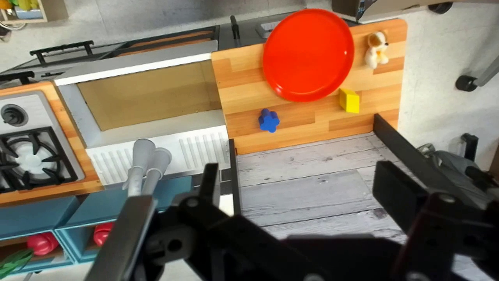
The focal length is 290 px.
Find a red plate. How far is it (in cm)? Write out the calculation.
Position in the image: (309, 49)
Edge pixels: (263, 55), (353, 55)
Span in the image = 353 - 263 = 90 px
Physical span: about 17.7 cm
Distance from the camera = focal length * physical span / span in the image = 290 * 17.7 / 90 = 57.0 cm
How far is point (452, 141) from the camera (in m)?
1.353
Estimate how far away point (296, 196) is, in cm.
52.9
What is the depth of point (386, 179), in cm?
13.9
